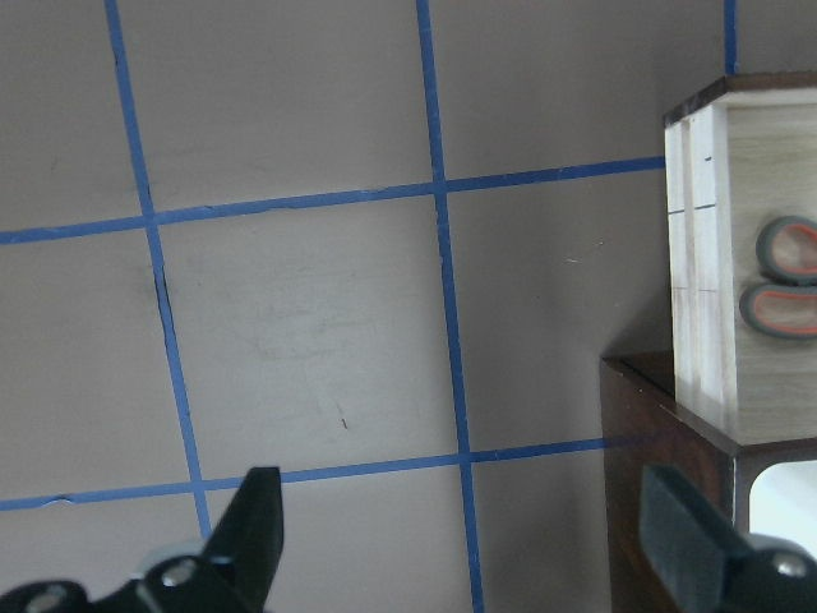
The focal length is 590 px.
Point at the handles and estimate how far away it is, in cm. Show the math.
Pixel: (785, 273)
Opposite edges: (778, 219), (778, 337)
Apparent size = 337 - 219 = 118 px
True size ≈ 7.6 cm
Distance = focal length × true size / apparent size = 590 × 7.6 / 118 = 38.0 cm
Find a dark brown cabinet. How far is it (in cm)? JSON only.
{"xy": [626, 441], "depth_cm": 47.2}
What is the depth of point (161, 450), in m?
0.52
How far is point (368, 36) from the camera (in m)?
0.47
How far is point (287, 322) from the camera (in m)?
0.50
